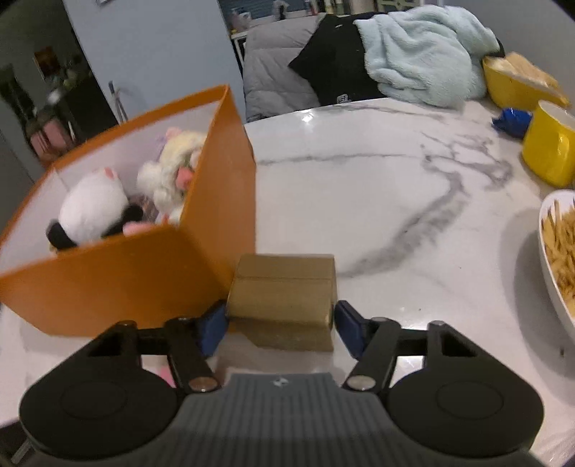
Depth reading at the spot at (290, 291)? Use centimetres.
12.7 cm.
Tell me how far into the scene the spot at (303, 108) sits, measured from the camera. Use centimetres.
71.1 cm.
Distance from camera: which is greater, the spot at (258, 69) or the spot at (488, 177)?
The spot at (258, 69).
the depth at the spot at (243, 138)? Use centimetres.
26.7 cm.
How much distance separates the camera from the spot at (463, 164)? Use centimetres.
26.4 cm.
